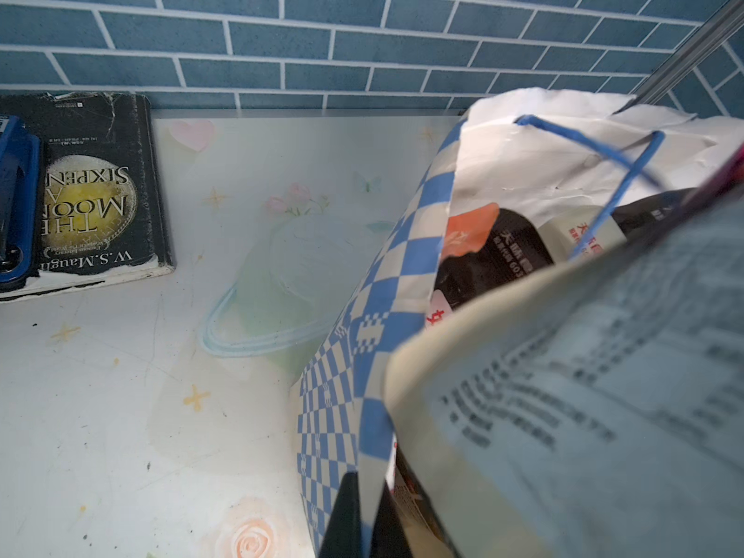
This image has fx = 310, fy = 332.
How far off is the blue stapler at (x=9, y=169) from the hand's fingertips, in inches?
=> 15.6
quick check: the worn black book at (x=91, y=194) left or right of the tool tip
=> left
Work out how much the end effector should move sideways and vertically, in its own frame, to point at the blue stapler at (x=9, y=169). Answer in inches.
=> 12.3 left / 2.4 up
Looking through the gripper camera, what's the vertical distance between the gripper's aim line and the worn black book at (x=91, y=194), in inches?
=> 1.3 up
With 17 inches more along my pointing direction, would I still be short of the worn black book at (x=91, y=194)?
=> No
